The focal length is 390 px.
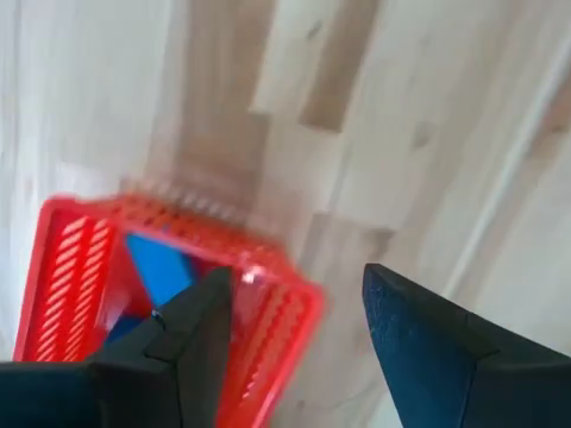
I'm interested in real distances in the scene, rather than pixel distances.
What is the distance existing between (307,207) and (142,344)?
0.140 m

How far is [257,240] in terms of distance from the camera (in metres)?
0.200

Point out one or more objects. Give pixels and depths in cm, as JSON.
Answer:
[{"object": "red bin", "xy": [81, 279], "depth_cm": 18.0}, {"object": "blue block", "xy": [156, 272], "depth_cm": 18.0}]

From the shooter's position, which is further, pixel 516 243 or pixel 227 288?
pixel 516 243

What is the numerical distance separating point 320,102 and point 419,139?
50 mm

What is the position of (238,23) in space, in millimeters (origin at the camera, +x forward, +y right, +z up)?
(166, -20, 83)

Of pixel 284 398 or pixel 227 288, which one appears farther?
pixel 284 398

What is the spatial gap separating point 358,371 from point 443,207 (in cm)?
10.8

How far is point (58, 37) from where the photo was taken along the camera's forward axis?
0.542 ft

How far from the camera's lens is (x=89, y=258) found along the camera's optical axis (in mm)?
180

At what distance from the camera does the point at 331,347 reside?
0.224 meters

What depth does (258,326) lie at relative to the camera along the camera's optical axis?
8.11 inches

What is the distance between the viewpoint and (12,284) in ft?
0.670

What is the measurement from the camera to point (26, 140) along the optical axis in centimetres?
17.9

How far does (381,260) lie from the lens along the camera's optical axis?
206 millimetres

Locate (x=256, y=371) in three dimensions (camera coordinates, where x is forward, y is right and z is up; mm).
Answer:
(193, -15, -80)

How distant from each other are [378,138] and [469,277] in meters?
0.093

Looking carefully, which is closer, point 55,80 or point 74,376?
point 74,376
